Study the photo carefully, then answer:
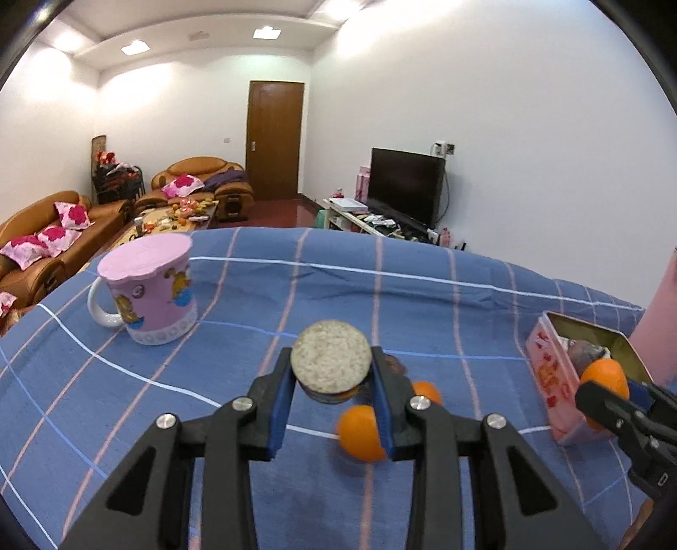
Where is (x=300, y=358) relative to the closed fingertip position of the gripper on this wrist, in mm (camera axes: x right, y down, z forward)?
(-12, -7, -31)

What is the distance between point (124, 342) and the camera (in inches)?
7.85

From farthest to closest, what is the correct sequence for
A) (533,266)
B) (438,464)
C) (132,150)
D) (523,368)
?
(132,150) > (533,266) > (523,368) > (438,464)

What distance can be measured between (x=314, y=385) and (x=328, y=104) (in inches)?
146.08

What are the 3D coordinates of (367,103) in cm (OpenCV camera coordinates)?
(35.8, -183.8, 206.9)

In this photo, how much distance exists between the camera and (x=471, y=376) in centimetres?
20.5

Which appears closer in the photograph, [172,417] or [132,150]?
[172,417]

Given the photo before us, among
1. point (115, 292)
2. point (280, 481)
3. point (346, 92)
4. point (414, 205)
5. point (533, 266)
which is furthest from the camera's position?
point (346, 92)

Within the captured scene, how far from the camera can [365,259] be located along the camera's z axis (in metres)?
0.286

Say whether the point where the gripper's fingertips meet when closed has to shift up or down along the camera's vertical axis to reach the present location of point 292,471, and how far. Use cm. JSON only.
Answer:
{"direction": "down", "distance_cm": 7.7}

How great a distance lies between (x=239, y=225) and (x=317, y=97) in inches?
90.75

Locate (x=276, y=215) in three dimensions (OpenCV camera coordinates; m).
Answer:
(-0.741, -1.011, 3.414)

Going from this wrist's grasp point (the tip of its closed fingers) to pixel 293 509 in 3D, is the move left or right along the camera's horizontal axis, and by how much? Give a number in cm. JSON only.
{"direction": "left", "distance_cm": 2.1}

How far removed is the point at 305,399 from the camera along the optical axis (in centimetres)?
18.0

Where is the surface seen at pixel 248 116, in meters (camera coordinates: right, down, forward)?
(-1.288, -2.704, 3.258)

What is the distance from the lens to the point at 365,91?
2.035 metres

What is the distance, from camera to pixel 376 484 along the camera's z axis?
4.93 inches

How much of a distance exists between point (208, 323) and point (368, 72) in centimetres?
282.2

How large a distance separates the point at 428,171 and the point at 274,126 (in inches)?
126.87

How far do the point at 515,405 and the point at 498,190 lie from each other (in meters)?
1.340

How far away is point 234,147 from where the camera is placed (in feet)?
11.207

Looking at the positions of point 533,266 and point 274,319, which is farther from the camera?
point 533,266

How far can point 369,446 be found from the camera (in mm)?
130

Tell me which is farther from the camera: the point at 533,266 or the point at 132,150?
the point at 132,150

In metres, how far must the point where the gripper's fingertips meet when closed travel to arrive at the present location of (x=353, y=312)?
0.137

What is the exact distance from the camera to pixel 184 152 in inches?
122.18

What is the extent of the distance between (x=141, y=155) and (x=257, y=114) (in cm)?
195.9
